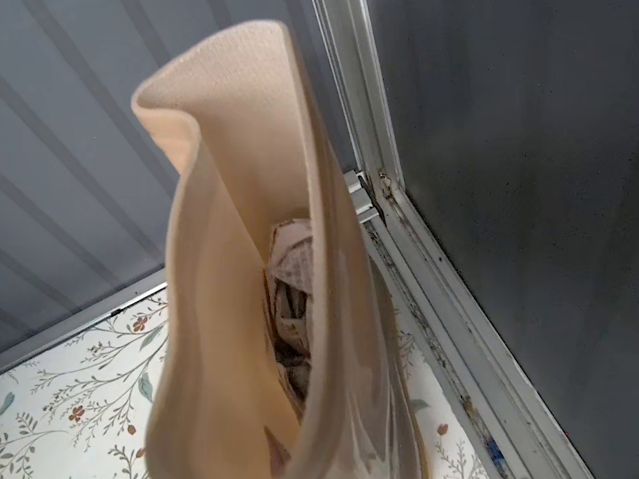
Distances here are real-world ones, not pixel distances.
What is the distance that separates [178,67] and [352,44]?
0.259 m

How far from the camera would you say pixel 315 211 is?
11.7 centimetres

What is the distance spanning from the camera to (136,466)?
0.388m

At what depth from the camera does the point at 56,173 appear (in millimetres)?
410

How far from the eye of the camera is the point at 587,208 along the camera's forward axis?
18.6 cm

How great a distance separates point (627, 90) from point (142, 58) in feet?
1.111

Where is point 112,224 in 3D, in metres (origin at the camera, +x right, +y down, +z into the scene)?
(-0.206, -0.013, 0.466)

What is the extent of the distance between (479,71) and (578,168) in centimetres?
7.0

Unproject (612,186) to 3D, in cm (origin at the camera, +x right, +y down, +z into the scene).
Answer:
(10.2, -1.7, 16.4)

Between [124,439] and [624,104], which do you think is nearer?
[624,104]

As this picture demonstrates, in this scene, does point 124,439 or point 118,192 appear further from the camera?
point 118,192

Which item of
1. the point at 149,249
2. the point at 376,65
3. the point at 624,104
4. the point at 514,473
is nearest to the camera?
the point at 624,104

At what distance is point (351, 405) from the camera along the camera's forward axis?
4.18 inches

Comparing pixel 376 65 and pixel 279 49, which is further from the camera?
pixel 376 65

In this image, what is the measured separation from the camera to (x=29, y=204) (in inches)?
16.53

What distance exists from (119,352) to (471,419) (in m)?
0.329

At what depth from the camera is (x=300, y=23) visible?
1.298ft

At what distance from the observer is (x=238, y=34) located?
0.560ft

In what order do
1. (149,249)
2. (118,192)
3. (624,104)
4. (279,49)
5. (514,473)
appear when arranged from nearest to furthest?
(624,104) → (279,49) → (514,473) → (118,192) → (149,249)

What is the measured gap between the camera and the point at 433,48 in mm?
266

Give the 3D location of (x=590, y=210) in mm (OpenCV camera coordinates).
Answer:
(106, -11, 183)

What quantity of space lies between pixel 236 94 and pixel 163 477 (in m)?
0.128

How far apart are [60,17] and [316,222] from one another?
317 mm
